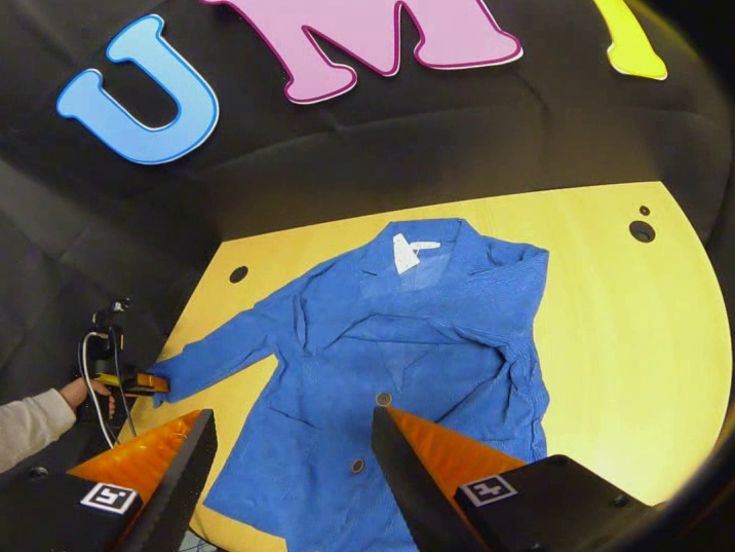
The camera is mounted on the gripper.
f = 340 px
<question>Tell me the distance from the viewpoint to the spot at [354, 518]. Answer in a sentence.</question>
<answer>As far as I can tell, the spot at [354, 518] is 29.5 centimeters from the camera.</answer>
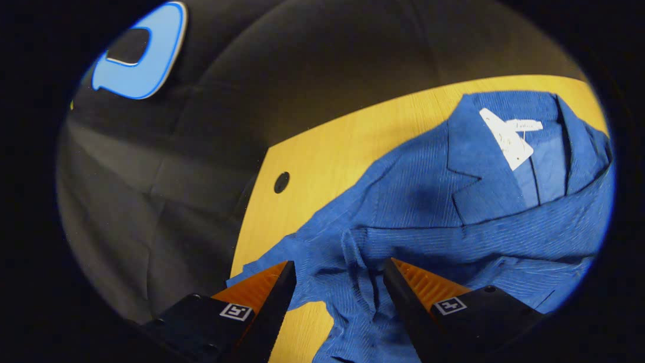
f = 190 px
<question>Tell me the distance from the viewpoint to the spot at [193, 93]. Answer in a sentence.</question>
<answer>As far as I can tell, the spot at [193, 93] is 26.0 centimeters from the camera.</answer>
